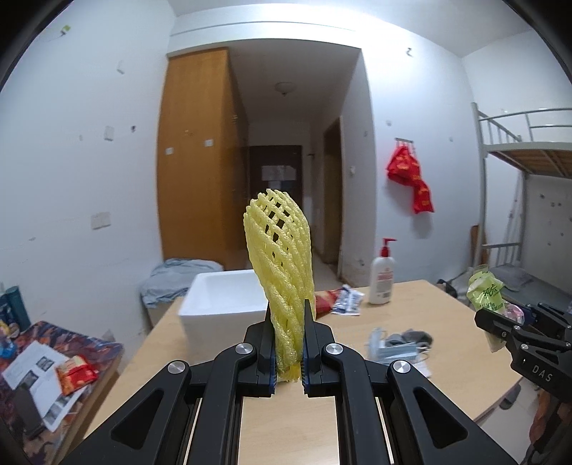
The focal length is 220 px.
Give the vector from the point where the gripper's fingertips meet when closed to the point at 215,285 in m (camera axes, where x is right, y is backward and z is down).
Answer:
(-0.151, -0.313, 0.042)

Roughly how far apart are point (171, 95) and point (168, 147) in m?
0.534

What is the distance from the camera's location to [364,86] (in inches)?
60.65

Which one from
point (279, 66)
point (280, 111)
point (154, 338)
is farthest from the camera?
point (280, 111)

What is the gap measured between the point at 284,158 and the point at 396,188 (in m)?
2.853

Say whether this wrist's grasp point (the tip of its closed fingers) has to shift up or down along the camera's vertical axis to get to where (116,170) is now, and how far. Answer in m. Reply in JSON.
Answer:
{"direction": "up", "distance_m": 0.531}

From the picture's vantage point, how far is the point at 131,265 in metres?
1.226

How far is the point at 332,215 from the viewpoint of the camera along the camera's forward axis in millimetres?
3204

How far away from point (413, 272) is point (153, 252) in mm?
2340

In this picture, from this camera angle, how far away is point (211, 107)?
4.899 ft

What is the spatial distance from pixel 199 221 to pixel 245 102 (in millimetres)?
2347

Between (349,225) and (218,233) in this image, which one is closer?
(218,233)

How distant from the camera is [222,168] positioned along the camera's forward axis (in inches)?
67.97

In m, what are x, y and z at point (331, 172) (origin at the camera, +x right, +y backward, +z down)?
(0.642, -3.050, -1.118)

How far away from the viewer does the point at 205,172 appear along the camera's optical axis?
1.624 meters

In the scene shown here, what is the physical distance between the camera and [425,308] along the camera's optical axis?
0.556 m

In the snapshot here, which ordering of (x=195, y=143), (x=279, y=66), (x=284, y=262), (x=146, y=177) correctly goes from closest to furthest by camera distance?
(x=284, y=262), (x=146, y=177), (x=195, y=143), (x=279, y=66)

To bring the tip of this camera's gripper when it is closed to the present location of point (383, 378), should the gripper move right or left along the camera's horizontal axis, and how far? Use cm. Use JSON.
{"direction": "right", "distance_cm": 3.6}

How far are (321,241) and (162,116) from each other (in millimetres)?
2899

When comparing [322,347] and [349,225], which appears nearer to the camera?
[322,347]

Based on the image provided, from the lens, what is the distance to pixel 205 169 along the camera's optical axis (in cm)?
161.8

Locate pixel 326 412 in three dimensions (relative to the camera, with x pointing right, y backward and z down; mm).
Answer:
(62, -273, 257)

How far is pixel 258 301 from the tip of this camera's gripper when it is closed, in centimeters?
35.2

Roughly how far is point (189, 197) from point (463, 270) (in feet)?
9.732

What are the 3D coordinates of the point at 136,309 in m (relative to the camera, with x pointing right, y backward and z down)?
(-1.057, -1.242, 0.425)

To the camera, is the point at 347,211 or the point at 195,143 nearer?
the point at 195,143

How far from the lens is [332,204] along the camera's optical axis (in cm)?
316.6
